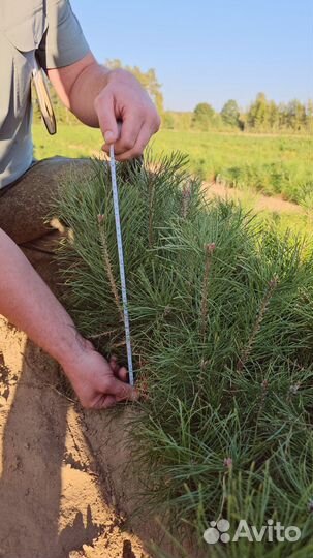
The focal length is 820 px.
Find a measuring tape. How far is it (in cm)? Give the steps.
Position in the image: (120, 260)
Opposite edges: (112, 145), (132, 384)
Span in the image = sqrt((132 - 112)**2 + (384 - 145)**2) = 240 px
Actual span ~ 33.4 cm
Distance from the camera = focal length * actual span / span in the image = 820 * 33.4 / 240 = 114.1 cm
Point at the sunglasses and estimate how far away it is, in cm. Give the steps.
Position in the image: (43, 98)
Opposite edges: (35, 60), (53, 134)
Span in the image = sqrt((53 - 35)**2 + (134 - 60)**2) = 76 px
Actual span ~ 12.6 cm
Distance from the camera = focal length * actual span / span in the image = 820 * 12.6 / 76 = 135.9 cm
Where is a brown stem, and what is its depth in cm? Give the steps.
Position in the image: (108, 266)
Opposite edges: (98, 215), (122, 320)
Span in the image = sqrt((122 - 98)**2 + (320 - 215)**2) = 108 px
Actual span ~ 15.0 cm
Distance from the camera = focal length * actual span / span in the image = 820 * 15.0 / 108 = 113.9 cm
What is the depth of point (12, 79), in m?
1.352
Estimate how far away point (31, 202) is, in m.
1.422
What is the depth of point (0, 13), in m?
1.347
